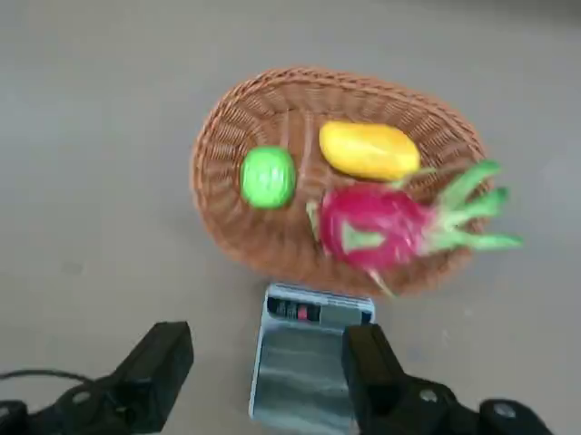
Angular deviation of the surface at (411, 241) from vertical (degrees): 79°
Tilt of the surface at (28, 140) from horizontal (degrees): 0°
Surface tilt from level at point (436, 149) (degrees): 60°
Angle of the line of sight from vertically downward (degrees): 6°
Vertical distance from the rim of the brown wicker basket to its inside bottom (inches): 2.3in
